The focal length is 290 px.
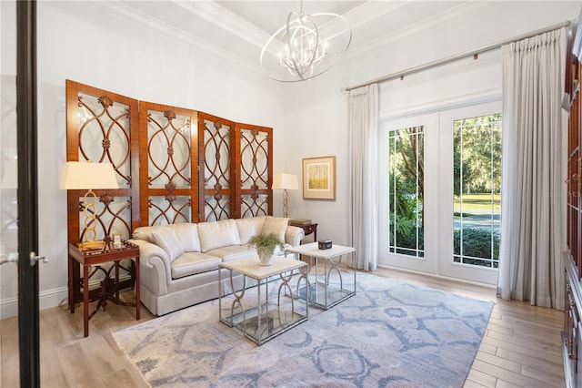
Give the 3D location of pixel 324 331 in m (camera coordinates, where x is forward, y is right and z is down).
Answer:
(2.59, 0.30, 1.22)

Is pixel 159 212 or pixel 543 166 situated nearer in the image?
pixel 543 166

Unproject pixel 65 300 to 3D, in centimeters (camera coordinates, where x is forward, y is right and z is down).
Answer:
(324, -252, 119)

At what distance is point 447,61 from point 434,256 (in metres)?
2.65

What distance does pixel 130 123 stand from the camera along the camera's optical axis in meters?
3.59

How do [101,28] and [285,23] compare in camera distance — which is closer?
[101,28]

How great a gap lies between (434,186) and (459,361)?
2546mm

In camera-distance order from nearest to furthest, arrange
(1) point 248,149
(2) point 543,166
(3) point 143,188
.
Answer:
(2) point 543,166, (3) point 143,188, (1) point 248,149

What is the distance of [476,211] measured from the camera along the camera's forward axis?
150 inches

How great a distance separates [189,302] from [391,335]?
6.77 ft

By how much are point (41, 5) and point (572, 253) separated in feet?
17.3

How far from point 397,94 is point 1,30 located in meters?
4.26

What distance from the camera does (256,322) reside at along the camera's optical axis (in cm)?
272

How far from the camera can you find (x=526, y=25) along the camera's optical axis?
329 centimetres

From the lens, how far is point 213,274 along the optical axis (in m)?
3.34

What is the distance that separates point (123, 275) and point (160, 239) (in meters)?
0.96

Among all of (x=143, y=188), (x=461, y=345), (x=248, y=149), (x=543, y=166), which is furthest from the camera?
(x=248, y=149)

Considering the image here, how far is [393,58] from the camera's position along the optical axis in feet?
14.3

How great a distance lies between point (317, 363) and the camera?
2.11 m

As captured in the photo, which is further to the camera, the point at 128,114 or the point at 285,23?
the point at 285,23

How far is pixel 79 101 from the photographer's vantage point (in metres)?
3.15

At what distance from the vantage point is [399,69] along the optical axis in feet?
14.2

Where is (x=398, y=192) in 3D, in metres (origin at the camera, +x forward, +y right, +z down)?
(4.52, 1.68, -0.02)
